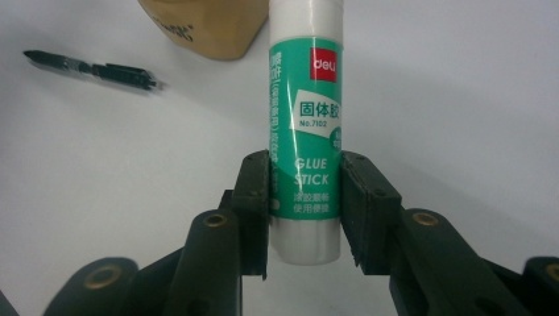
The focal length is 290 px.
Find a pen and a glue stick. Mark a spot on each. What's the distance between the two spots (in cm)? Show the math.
Pen: pixel (124, 75), depth ≈ 21.0 cm
Glue stick: pixel (305, 20), depth ≈ 7.5 cm
Difference across the image ≈ 12.3 cm
Depth difference = 21.0 - 7.5 = 13.5 cm
Total distance = √(difference across the image² + depth difference²) = √(12.3² + 13.5²) = 18.3 cm
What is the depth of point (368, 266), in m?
0.077
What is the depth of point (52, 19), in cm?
26.3
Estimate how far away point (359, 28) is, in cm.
18.4
